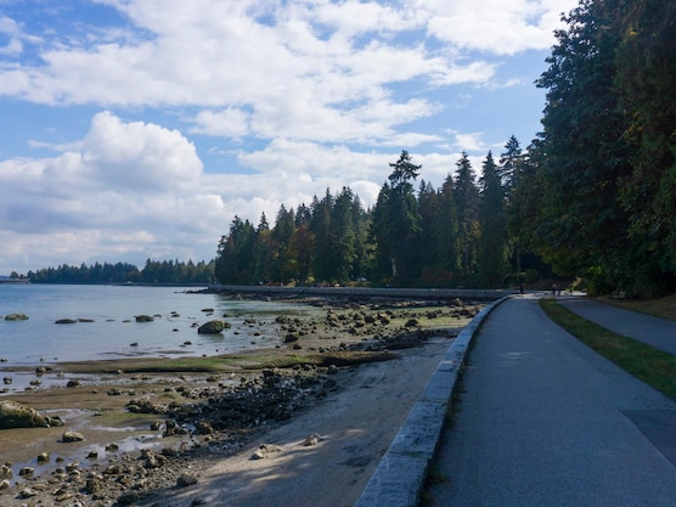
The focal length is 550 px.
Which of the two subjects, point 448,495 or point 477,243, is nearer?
point 448,495

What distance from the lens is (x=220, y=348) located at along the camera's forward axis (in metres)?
26.0

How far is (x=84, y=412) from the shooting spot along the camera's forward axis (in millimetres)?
13494

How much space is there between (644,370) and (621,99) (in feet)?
42.6

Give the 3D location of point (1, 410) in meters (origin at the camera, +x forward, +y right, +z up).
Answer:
(12.07, -7.38, -3.44)

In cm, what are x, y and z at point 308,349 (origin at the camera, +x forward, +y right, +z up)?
(2382, -129, -419)

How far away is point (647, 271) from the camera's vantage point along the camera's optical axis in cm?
2685

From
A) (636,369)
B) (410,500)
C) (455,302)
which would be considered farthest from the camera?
(455,302)

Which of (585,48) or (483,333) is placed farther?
(585,48)

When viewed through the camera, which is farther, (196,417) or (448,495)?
(196,417)

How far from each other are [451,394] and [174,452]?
5.33 m

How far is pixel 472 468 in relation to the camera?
4973 millimetres

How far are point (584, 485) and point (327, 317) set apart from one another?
36018mm

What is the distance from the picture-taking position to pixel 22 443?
1098cm

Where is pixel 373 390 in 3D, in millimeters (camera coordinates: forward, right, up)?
(13492, 888, -3394)

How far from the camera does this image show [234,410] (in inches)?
510

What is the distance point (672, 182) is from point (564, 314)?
26.9 ft

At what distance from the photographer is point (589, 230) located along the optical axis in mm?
27356

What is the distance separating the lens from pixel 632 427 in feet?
20.6

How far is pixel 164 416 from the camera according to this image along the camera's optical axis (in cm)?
1294

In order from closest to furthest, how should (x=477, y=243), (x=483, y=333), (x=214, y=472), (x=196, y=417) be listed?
(x=214, y=472)
(x=196, y=417)
(x=483, y=333)
(x=477, y=243)

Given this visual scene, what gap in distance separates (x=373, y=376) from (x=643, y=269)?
18.0 metres

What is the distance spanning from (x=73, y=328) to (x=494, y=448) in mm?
37857
